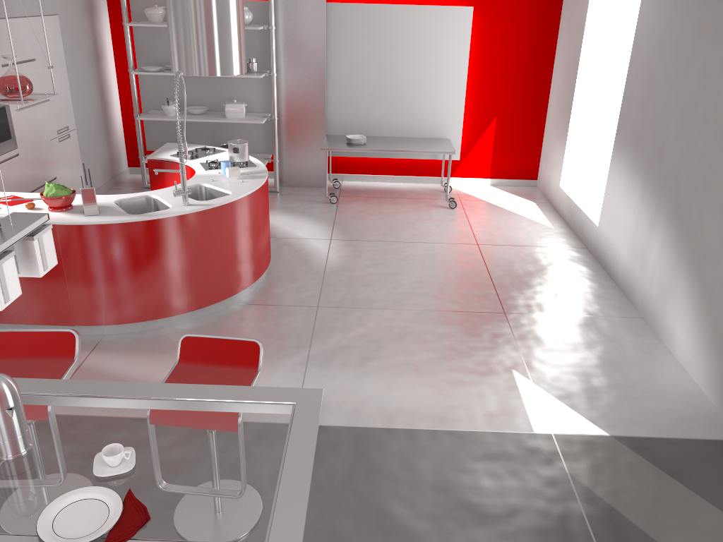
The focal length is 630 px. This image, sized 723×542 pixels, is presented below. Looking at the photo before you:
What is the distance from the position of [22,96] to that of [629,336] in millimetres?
4499

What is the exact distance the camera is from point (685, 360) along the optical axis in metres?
4.32

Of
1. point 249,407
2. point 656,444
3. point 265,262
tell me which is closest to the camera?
point 249,407

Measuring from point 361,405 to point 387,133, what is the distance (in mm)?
4759

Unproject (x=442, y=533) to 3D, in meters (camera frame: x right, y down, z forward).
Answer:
(0.38, 1.24, 2.95)

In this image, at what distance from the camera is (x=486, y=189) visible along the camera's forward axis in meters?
8.21

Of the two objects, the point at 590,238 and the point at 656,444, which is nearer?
the point at 656,444

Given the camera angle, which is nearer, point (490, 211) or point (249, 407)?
point (249, 407)

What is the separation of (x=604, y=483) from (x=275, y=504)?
2198 mm

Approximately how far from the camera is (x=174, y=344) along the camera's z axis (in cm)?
444

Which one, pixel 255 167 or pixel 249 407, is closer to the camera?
pixel 249 407

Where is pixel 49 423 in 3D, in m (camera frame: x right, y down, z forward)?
(-1.03, 0.50, 2.06)

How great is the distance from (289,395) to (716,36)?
371cm

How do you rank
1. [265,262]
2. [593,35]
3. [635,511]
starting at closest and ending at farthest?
[635,511] < [265,262] < [593,35]

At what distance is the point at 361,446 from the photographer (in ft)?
11.5

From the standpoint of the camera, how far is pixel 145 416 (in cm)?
210

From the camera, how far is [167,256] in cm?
444

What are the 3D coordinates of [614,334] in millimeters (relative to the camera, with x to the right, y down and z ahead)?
(1915, 483, 4738)

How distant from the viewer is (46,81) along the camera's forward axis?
6267 millimetres

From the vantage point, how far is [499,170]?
831 centimetres

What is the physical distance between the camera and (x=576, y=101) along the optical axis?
6957 millimetres

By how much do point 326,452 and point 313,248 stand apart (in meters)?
3.00

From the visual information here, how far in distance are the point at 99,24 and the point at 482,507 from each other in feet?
22.9
